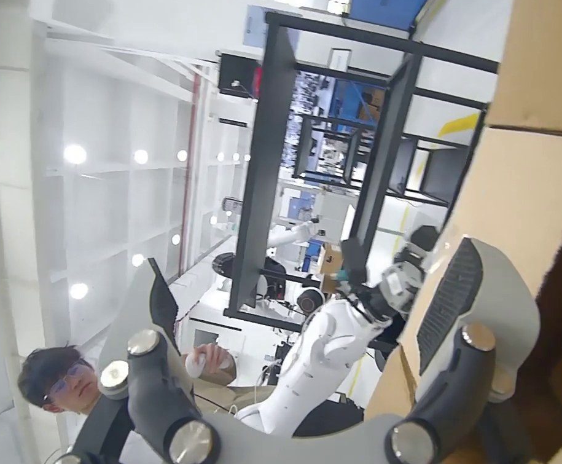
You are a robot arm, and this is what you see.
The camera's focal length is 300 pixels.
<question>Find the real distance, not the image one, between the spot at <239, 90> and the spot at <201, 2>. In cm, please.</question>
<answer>The distance is about 95.4 centimetres.</answer>
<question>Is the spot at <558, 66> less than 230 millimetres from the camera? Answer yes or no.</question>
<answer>yes</answer>
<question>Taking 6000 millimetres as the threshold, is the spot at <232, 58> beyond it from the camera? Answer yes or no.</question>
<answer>no</answer>
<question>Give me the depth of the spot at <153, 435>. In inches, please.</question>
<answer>I'd estimate 2.6 inches.</answer>
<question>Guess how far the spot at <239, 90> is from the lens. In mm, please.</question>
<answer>Maybe 3446 millimetres.</answer>
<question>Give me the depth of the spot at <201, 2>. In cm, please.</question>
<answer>Close to 316.3 centimetres.</answer>
